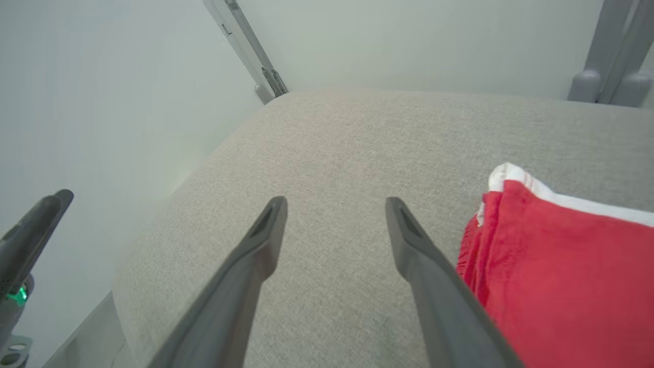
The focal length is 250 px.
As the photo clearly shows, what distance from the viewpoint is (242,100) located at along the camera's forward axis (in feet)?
3.151

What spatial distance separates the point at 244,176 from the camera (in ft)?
1.262

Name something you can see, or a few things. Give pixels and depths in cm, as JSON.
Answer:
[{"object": "garment", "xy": [562, 266], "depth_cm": 12.4}]

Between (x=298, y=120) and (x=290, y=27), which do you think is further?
(x=290, y=27)

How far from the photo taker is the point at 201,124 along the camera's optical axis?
0.869 meters

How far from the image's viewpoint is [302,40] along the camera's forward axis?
81.8cm

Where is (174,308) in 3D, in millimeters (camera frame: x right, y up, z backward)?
(-174, -145, -288)

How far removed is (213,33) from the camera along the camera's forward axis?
2.707 ft

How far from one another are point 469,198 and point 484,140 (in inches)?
3.01

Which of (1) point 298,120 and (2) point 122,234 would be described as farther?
(2) point 122,234

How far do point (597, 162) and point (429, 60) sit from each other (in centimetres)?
49.4

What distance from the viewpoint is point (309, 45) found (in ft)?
2.686

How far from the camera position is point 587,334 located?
0.347 ft

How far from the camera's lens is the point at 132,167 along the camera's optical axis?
2.454 ft

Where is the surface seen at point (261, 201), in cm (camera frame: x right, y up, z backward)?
(-8.3, -2.3, -32.6)

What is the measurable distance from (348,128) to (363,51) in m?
0.465

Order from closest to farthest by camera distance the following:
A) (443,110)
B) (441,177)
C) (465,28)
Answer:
(441,177) → (443,110) → (465,28)

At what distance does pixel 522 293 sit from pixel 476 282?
21 millimetres
